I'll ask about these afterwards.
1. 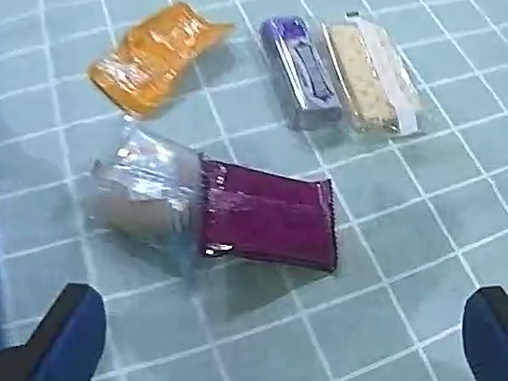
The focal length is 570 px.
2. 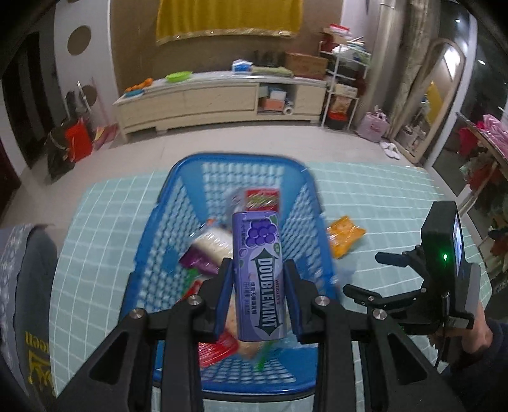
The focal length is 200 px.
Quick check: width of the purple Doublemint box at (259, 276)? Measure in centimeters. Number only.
2.7

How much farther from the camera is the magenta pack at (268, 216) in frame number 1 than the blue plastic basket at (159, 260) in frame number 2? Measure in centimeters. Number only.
9.0

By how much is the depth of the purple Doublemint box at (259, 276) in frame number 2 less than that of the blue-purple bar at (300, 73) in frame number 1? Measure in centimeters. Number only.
22.6

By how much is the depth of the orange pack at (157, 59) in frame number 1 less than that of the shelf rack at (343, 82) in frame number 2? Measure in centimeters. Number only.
89.5

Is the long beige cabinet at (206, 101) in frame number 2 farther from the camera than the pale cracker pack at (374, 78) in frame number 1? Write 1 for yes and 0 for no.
1

